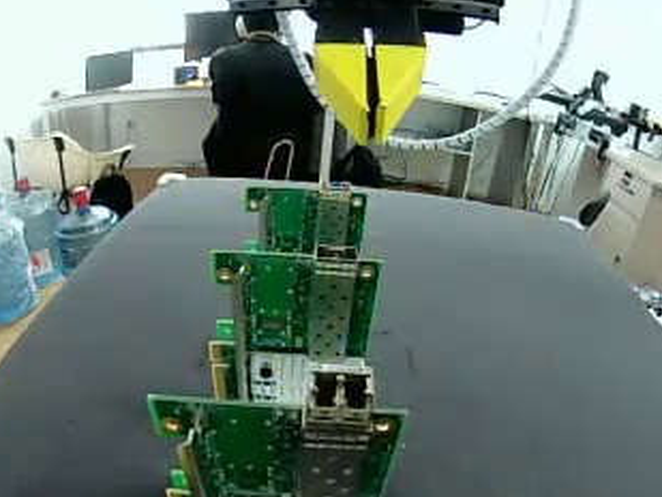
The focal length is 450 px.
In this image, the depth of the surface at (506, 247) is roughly 2 feet.
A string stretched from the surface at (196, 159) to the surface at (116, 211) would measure 4 feet.
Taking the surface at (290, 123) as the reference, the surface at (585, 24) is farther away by 2 feet.
